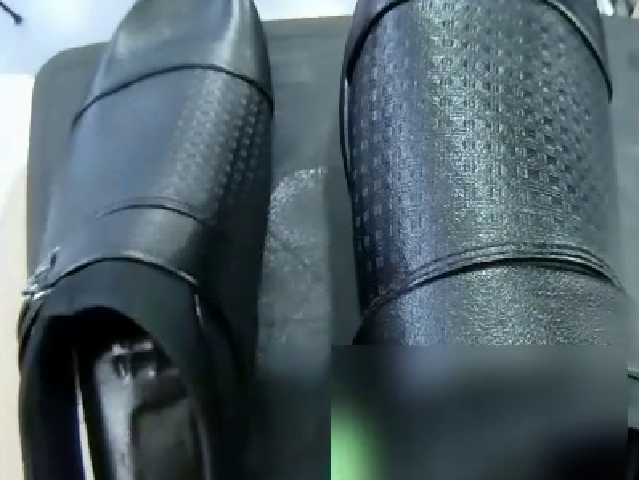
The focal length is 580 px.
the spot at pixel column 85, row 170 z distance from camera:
8 inches.
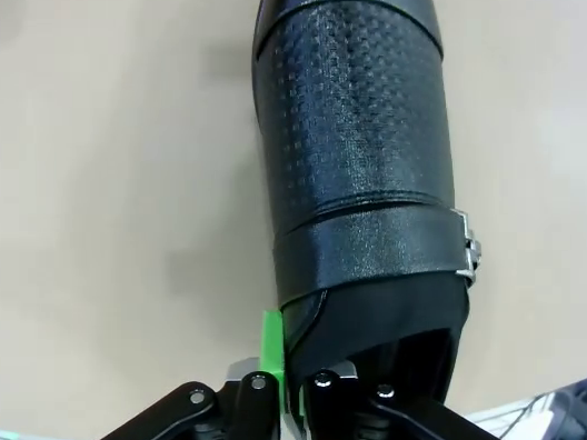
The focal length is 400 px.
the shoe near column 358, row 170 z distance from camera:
4 inches.
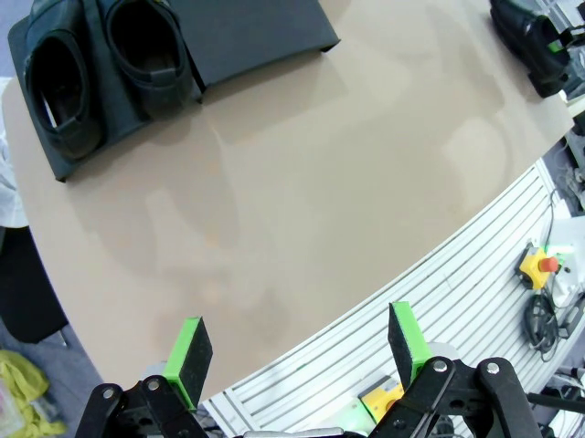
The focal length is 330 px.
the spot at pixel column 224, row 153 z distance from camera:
17 inches.
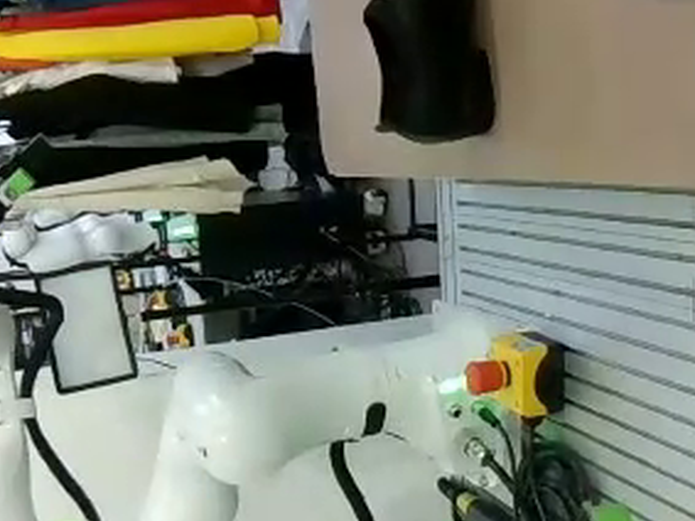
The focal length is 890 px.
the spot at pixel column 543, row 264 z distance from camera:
39 inches.
